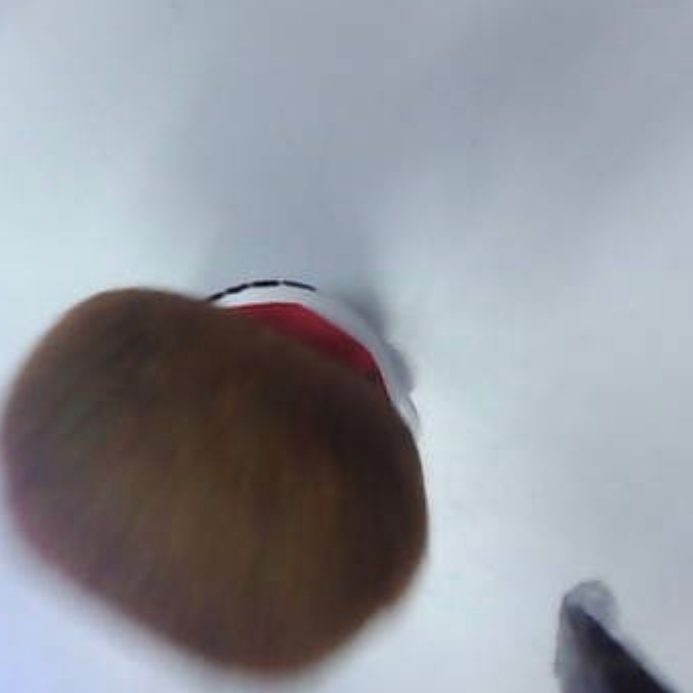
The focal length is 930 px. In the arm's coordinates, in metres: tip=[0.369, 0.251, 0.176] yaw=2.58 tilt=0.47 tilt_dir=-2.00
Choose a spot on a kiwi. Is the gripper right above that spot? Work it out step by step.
Kiwi: at (211, 479)
Where the gripper would land: (238, 495)
Gap right in the image: about -0.005 m
Gap up in the image: about 0.002 m
Image right, in the arm's axes = (cos(yaw), sin(yaw)) = (cos(2.58), sin(2.58)) = (-0.846, 0.533)
Image up, in the arm's axes = (-sin(yaw), cos(yaw)) = (-0.533, -0.846)
Move = gap right * image right + gap up * image up = -0.005 * (-0.846, 0.533) + 0.002 * (-0.533, -0.846) = (0.003, -0.004) m
New position = tip + move = (0.369, 0.251) + (0.003, -0.004) = (0.372, 0.247) m
Distance to move = sqrt(0.003^2 + (-0.004)^2) = 0.005 m
Lined up (within 0.02 m)? 0.005 < 0.02, so yes
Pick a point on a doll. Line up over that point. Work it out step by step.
Doll: at (321, 326)
Where the gripper would land: (238, 495)
Gap right in the image: about 0.008 m
Gap up in the image: about 0.013 m
Image right, in the arm's axes = (cos(yaw), sin(yaw)) = (cos(2.58), sin(2.58)) = (-0.846, 0.533)
Image up, in the arm's axes = (-sin(yaw), cos(yaw)) = (-0.533, -0.846)
Move = gap right * image right + gap up * image up = 0.008 * (-0.846, 0.533) + 0.013 * (-0.533, -0.846) = (-0.014, -0.007) m
New position = tip + move = (0.369, 0.251) + (-0.014, -0.007) = (0.355, 0.244) m
Distance to move = sqrt((-0.014)^2 + (-0.007)^2) = 0.016 m
Lined up before moving (within 0.02 m)? 0.016 < 0.02, so yes
